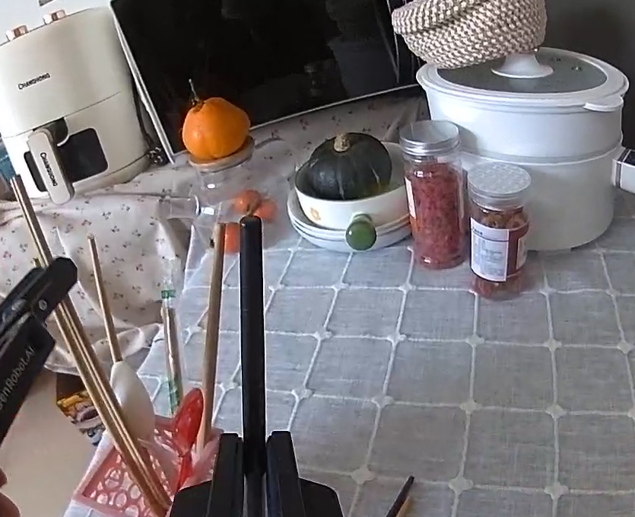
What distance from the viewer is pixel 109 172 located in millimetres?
659

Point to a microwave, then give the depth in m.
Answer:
(276,19), 0.555 m

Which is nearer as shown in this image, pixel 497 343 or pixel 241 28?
pixel 497 343

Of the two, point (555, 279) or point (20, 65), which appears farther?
point (20, 65)

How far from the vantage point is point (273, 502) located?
3.38 inches

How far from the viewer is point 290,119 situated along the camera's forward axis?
0.632m

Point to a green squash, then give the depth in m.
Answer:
(346, 165), 0.514 m

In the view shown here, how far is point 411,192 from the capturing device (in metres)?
0.451

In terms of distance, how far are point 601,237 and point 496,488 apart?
32.8cm

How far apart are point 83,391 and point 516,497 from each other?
27.26 inches

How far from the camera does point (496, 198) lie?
0.373 m

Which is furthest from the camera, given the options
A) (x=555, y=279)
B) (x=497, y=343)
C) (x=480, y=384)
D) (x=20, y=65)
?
(x=20, y=65)

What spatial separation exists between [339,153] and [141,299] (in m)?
0.407

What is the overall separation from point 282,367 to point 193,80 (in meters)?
0.390

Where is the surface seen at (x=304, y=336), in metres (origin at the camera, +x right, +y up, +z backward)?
(-0.012, -0.075, -0.446)

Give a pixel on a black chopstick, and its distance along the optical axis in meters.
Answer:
(252, 324), 0.126 meters

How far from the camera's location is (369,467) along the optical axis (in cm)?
31.8

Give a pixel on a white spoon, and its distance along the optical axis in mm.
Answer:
[132,392], 256 mm

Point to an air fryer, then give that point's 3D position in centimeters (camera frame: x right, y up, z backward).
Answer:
(56,103), at (-36.5, 23.8, -57.9)

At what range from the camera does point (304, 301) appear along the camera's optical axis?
48.6cm

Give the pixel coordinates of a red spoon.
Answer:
(190, 423)

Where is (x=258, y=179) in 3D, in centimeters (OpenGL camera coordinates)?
(-7.4, 10.3, -60.0)

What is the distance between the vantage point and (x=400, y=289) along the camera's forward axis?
1.551ft
